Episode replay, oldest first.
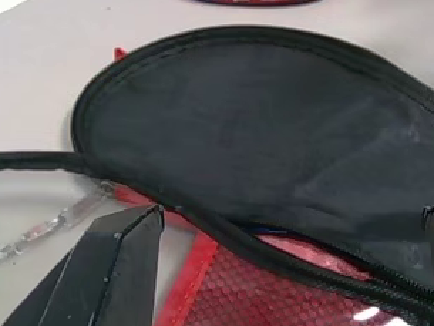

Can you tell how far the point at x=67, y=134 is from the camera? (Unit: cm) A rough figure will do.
approx. 34cm
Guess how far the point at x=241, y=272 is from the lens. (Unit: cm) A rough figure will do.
approx. 23cm
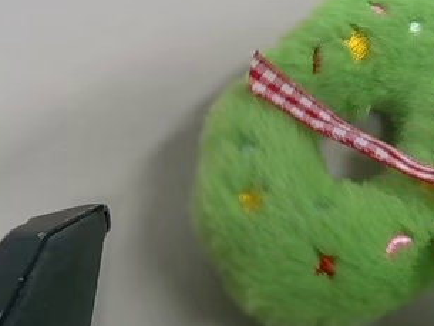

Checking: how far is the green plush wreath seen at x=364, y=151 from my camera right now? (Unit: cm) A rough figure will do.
approx. 10cm
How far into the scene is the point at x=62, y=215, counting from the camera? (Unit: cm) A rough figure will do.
approx. 9cm
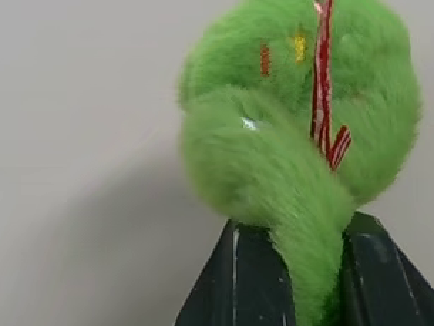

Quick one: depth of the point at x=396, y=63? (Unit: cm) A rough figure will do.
approx. 10cm
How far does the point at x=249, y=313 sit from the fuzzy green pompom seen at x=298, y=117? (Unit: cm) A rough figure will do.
approx. 4cm
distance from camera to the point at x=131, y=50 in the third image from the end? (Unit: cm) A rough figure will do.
approx. 43cm
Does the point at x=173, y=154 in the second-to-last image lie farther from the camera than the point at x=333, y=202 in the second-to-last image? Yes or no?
yes
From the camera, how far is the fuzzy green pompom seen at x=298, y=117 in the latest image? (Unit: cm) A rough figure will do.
approx. 9cm
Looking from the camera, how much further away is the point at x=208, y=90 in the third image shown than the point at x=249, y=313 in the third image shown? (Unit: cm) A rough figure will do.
approx. 3cm
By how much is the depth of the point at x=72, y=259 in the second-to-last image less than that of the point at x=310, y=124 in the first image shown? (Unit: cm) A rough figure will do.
23cm
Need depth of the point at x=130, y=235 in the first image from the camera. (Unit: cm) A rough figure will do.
approx. 8cm
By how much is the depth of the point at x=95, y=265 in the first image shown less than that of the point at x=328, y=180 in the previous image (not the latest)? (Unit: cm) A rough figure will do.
2cm
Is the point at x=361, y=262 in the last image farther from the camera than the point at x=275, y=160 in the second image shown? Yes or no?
no
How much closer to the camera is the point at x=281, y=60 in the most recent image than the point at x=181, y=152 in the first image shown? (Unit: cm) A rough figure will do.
21cm
